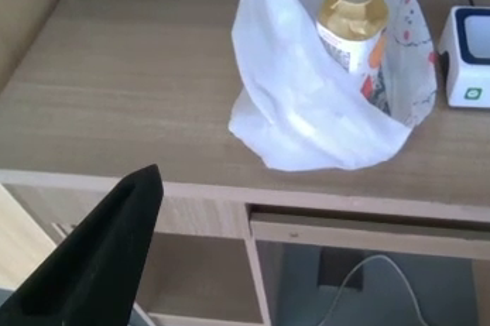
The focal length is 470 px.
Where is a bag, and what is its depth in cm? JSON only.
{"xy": [308, 123], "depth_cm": 45.7}
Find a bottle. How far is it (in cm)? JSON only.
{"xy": [352, 24], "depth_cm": 42.9}
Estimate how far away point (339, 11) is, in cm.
43.1
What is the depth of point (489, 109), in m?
0.548
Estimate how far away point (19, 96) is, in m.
0.561
